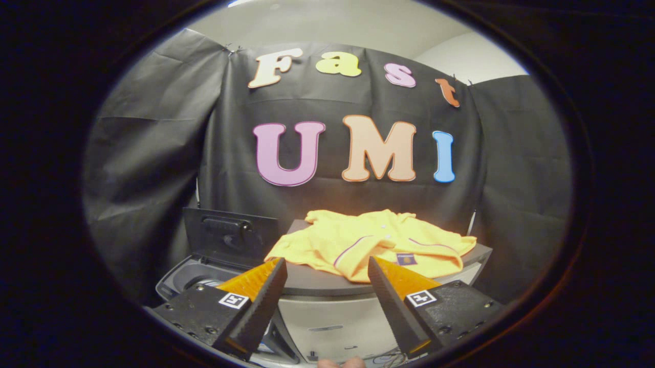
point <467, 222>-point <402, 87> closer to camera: point <402, 87>
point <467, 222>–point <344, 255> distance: 1.067 m
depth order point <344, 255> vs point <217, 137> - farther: point <217, 137>
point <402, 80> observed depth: 0.660 m
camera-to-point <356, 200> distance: 0.703 m
